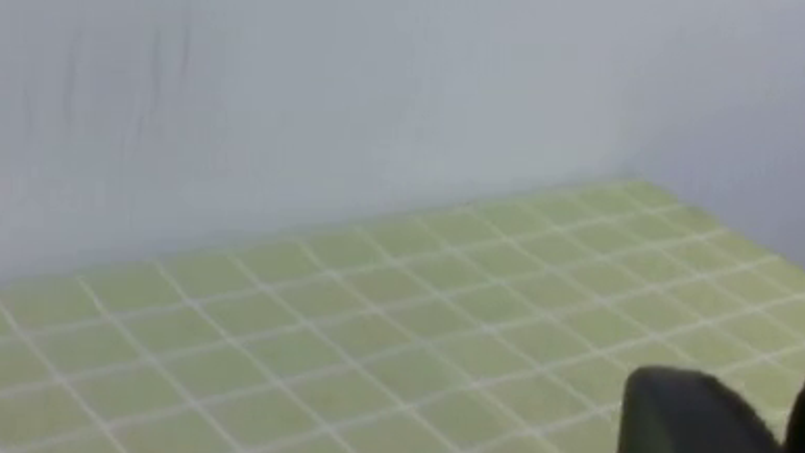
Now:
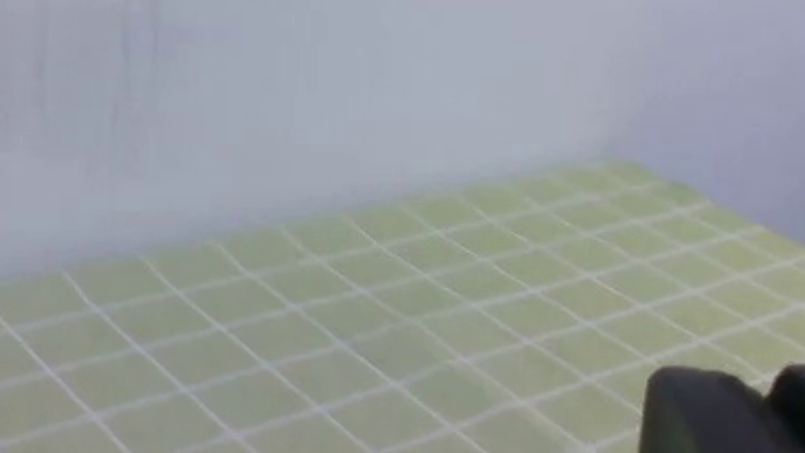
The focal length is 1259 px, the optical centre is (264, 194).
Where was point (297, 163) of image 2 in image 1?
[315, 176]
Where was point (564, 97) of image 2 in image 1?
[585, 117]
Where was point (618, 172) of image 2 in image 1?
[636, 195]
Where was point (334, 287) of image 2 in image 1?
[347, 303]
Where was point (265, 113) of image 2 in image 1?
[286, 125]
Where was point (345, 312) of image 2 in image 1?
[357, 329]
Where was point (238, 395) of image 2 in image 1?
[248, 411]
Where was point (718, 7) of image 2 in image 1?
[744, 33]
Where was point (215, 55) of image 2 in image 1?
[239, 66]
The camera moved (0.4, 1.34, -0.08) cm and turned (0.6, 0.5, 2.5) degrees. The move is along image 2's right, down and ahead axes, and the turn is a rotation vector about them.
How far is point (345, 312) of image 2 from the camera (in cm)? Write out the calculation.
Same point in image 1: (357, 329)
Lens distortion: small
With the camera's turn undone = (357, 329) rotated by (-0.6, -0.5, -2.5) degrees = (352, 338)
Disparity in y = 338 − 312 = 26 px
Pixels from centre = 338 − 194 = 144 px
Depth = (focal length × move down − pixels from centre × move ahead) ÷ disparity = (1259 × 1.34 − 144 × (-0.08)) ÷ 26 = (1687.06 − (-11.52)) ÷ 26 = 1698.58 ÷ 26 = 65.3 cm
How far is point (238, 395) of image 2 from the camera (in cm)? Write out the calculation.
Same point in image 1: (248, 411)
Lens distortion: small
With the camera's turn undone = (248, 411) rotated by (-0.6, -0.5, -2.5) degrees = (247, 425)
Disparity in y = 425 − 395 = 30 px
Pixels from centre = 425 − 194 = 231 px
Depth = (focal length × move down − pixels from centre × move ahead) ÷ disparity = (1259 × 1.34 − 231 × (-0.08)) ÷ 30 = (1687.06 − (-18.48)) ÷ 30 = 1705.54 ÷ 30 = 56.9 cm
